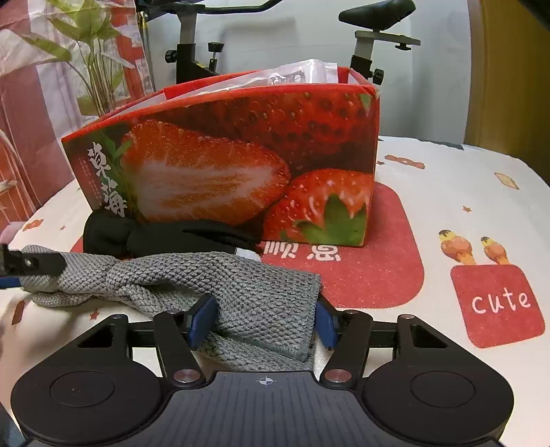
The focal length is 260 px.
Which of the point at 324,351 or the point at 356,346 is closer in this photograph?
the point at 356,346

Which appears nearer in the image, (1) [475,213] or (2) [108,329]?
(2) [108,329]

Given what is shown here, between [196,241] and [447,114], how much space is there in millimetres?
730

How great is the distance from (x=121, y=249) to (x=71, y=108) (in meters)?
0.489

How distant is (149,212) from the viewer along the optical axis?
23.5 centimetres

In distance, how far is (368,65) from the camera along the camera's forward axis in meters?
0.585

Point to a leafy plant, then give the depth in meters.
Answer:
(93, 68), 0.430 meters

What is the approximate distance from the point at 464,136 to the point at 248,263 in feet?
1.998

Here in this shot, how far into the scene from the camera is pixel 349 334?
8.4 centimetres

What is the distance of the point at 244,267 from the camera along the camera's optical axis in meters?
0.150

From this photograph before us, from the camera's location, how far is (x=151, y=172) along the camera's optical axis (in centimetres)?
20.1

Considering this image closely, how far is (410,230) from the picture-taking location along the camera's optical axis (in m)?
0.210

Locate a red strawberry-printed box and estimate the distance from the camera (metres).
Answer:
[240, 165], 0.178 metres

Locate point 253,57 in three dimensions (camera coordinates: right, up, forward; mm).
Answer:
(-48, 765, 880)

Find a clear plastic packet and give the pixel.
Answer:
(295, 74)

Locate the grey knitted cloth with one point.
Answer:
(213, 285)

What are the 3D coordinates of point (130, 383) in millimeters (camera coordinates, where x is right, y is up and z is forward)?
(-34, -37, 52)

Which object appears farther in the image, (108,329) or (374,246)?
(374,246)

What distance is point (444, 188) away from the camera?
254 millimetres

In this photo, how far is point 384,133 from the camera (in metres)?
0.962

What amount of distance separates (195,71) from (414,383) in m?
0.943
